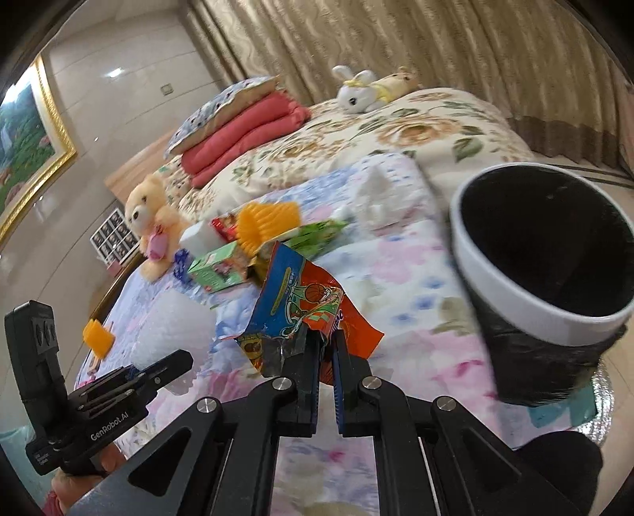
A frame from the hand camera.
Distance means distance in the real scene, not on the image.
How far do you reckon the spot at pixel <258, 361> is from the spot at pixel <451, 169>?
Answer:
41.8 cm
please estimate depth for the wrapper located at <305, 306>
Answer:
13.0 cm
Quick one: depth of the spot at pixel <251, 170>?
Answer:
67.3 cm
